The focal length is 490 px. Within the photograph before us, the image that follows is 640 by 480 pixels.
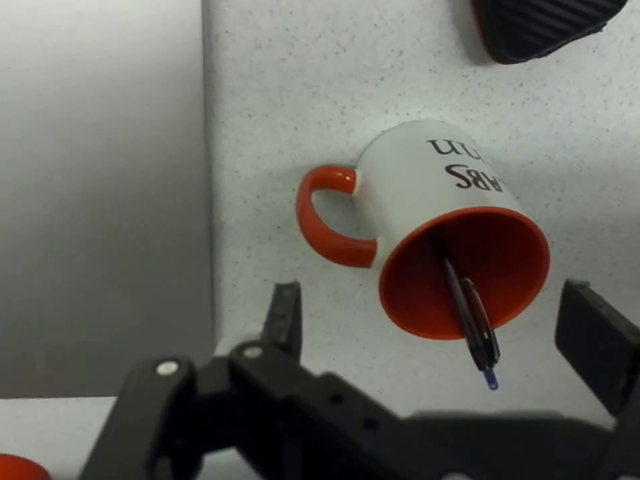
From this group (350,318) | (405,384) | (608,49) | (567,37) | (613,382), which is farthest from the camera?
(405,384)

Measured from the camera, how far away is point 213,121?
277 mm

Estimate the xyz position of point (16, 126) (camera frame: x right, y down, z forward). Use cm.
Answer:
(-15.5, -5.8, 25.6)

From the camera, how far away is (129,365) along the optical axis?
1.204 ft

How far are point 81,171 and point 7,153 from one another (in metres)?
0.04

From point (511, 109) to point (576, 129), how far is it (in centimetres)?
4.7

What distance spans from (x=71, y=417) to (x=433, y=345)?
31.3 centimetres

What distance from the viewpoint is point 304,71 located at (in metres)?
0.26

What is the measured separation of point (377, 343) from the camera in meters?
0.40

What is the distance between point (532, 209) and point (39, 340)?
352 mm

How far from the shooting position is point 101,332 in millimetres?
345

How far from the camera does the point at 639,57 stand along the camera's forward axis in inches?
10.72

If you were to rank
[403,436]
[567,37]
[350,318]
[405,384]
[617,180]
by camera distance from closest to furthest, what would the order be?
[403,436] → [567,37] → [617,180] → [350,318] → [405,384]

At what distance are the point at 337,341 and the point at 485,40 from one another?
24.7 centimetres

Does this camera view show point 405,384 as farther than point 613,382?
Yes

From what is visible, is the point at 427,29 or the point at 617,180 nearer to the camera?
the point at 427,29

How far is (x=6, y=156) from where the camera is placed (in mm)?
264

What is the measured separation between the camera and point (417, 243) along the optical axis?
0.909ft

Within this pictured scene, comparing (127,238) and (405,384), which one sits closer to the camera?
(127,238)

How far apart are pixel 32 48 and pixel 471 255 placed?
24.4 cm

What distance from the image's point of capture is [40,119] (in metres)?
0.25

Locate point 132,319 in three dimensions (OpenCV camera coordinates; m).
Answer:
(-0.129, 0.054, 0.339)

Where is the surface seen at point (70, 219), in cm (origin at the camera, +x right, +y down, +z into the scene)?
(-14.5, -1.2, 29.0)
